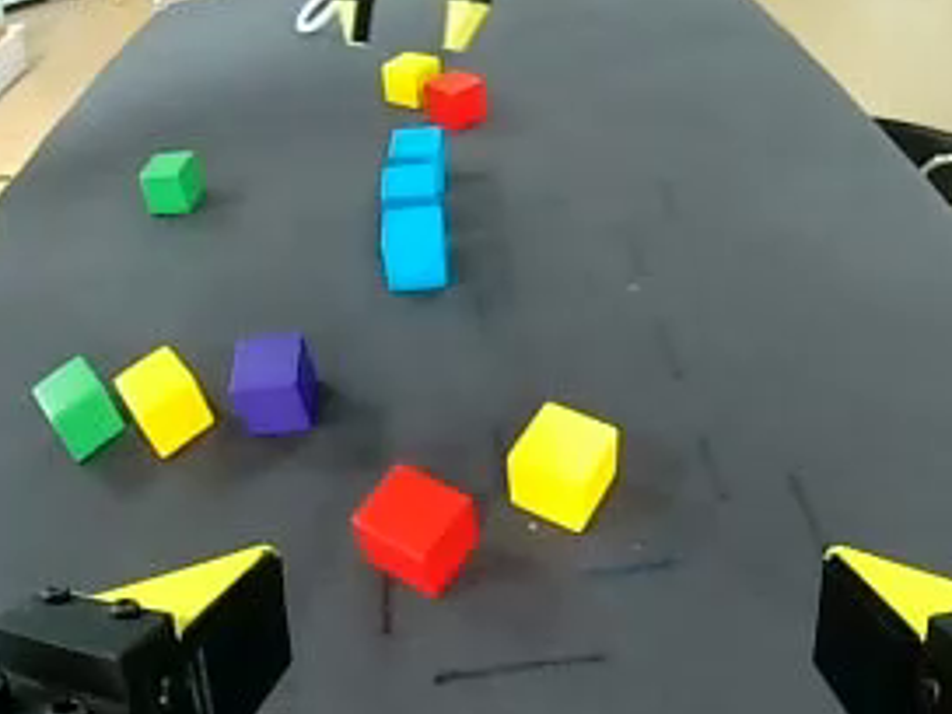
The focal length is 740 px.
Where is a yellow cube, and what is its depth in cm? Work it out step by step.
Location: (568, 449)
Endpoints: (536, 515), (586, 415)
Size in the image = √((586 − 536)² + (515 − 415)²) = 112 px
True size ≈ 4.2 cm
Depth = focal length × true size / size in the image = 740 × 4.2 / 112 = 27.8 cm
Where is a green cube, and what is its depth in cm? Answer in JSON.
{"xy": [78, 404], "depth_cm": 26.7}
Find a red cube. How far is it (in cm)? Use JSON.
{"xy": [411, 526], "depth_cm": 23.4}
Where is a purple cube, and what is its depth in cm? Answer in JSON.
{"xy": [271, 376], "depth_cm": 28.2}
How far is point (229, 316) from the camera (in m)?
0.352
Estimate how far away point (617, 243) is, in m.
0.398
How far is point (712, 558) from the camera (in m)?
0.257
